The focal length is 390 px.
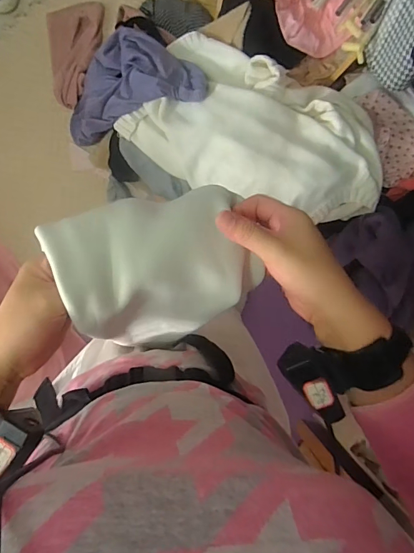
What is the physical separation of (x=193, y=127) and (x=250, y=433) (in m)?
1.014

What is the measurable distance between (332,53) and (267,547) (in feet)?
4.670

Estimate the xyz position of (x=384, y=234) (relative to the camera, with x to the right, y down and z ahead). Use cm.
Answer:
(56.4, -13.5, 123.5)

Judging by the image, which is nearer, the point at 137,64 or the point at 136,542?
the point at 136,542

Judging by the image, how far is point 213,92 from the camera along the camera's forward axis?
1.199 metres

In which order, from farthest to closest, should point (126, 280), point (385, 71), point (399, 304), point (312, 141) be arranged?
point (399, 304) > point (312, 141) > point (385, 71) > point (126, 280)

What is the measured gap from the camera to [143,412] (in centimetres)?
33.1

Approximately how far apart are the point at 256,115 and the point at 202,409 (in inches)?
40.69

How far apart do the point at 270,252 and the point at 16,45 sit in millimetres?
1507

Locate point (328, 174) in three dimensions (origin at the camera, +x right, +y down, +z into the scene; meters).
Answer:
(0.370, -0.316, 1.181)

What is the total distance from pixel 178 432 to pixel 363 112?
1207 millimetres

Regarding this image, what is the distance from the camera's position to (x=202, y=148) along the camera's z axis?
3.824 ft

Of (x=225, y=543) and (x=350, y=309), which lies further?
(x=350, y=309)

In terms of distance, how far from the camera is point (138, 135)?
1.249 metres

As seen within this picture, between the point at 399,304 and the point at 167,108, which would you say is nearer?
the point at 167,108

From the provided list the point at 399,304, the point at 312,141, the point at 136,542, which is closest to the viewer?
the point at 136,542

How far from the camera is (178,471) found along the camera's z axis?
239 mm

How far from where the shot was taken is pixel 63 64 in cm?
132.2

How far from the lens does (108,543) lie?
191mm

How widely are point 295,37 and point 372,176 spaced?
49.3 cm

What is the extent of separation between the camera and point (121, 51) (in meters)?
1.219

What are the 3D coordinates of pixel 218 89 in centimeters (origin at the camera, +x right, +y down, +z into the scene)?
(3.8, -59.1, 119.7)

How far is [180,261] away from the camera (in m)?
0.315
